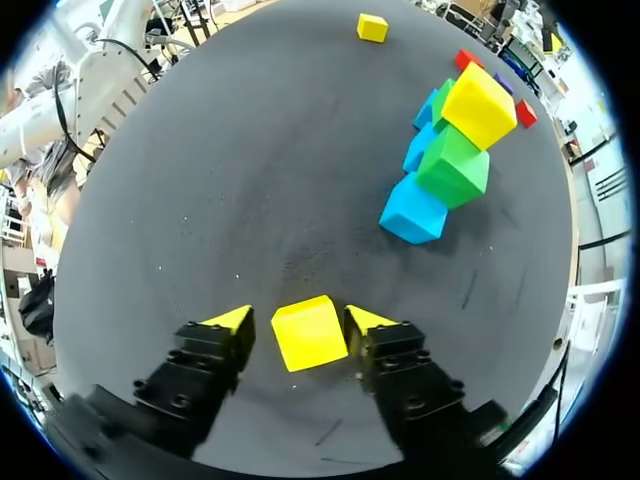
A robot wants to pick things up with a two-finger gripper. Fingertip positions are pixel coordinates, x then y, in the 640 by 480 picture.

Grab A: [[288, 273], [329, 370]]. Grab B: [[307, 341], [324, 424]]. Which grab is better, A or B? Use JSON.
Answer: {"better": "A", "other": "finger_hits_object"}

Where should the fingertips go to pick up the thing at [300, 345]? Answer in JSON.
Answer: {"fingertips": [[265, 338], [353, 311]]}

